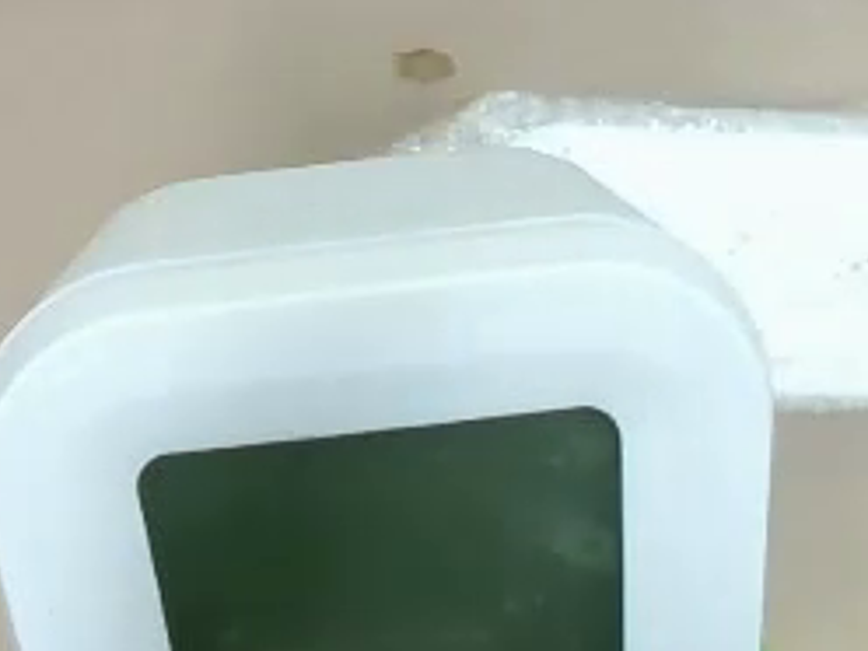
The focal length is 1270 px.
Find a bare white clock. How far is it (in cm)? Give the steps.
Location: (390, 596)
Edges: (19, 650), (757, 623)
Span in the image = √((757 - 19)² + (650 - 623)²) = 738 px
Actual span ≈ 6.6 cm
Depth = focal length · actual span / span in the image = 1270 · 6.6 / 738 = 11.4 cm
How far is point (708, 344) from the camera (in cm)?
9.9
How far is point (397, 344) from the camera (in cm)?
9.8
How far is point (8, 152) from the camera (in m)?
0.380
